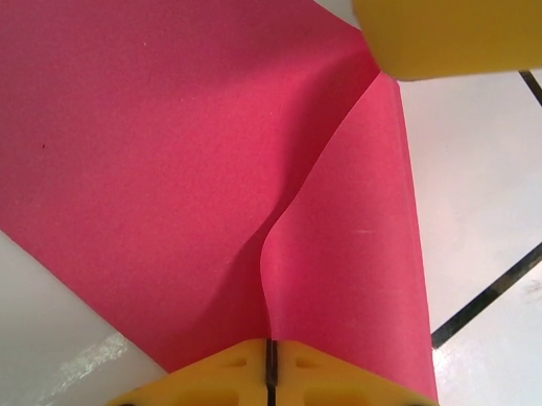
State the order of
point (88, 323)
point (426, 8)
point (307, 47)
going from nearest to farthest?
point (426, 8)
point (88, 323)
point (307, 47)

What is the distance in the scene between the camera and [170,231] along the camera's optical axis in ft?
0.32

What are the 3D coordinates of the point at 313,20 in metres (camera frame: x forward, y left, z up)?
(0.114, -0.012, 0.050)

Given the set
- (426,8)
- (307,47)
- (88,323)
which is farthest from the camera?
(307,47)

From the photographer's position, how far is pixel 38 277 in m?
0.09

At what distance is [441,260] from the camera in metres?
0.11

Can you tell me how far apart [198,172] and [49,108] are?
0.04m

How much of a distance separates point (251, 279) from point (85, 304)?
1.47 inches

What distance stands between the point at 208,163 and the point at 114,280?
3.5 centimetres

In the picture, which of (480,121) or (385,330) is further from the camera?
(480,121)

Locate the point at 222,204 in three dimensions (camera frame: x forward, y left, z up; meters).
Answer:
(0.100, 0.012, 0.000)

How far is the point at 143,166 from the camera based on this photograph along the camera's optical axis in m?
0.10

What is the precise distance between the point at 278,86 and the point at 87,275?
6.6 cm

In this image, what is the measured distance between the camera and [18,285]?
0.09m

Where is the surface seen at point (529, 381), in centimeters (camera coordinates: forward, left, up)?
(10.9, -6.9, -4.8)

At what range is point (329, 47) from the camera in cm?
11.4

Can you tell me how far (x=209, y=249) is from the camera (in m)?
0.10

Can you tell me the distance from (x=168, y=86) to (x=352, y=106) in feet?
0.16

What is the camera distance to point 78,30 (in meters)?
0.10

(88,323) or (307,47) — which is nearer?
(88,323)

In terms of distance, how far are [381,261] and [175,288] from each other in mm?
49

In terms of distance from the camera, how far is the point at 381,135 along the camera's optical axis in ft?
0.35
